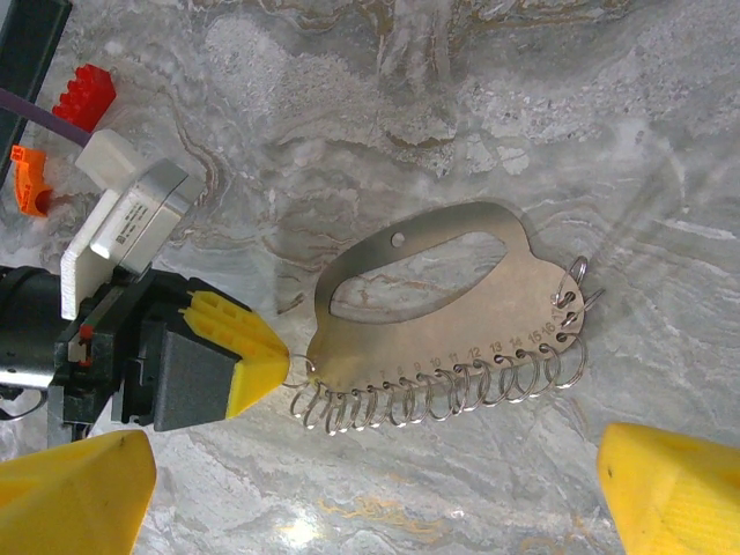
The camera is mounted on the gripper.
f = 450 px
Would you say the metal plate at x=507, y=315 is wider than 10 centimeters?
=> No
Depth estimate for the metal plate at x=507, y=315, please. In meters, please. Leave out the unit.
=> 0.203
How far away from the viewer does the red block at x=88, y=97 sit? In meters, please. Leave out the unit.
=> 0.391
